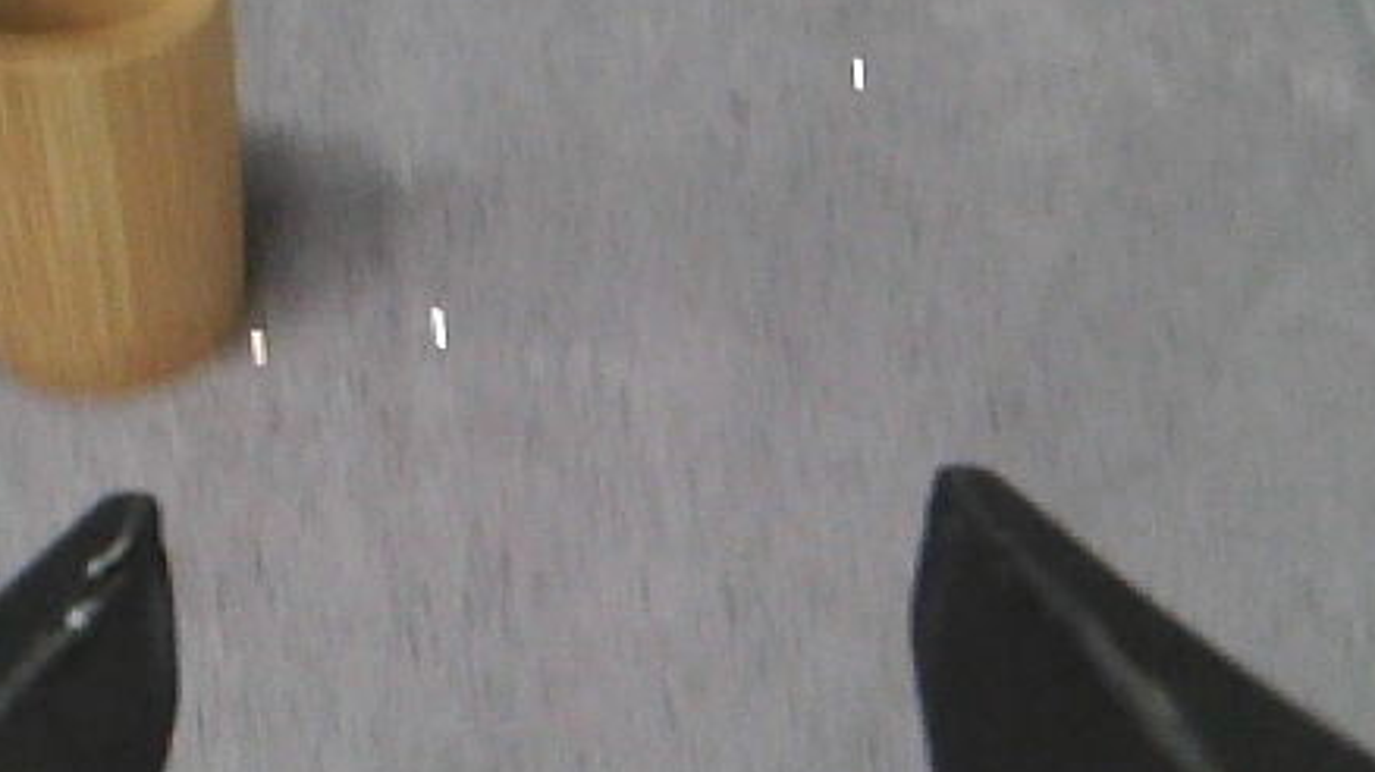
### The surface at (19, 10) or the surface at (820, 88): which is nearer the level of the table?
the surface at (820, 88)

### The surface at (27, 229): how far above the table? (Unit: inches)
3.0 in

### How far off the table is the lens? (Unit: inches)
13.7 in

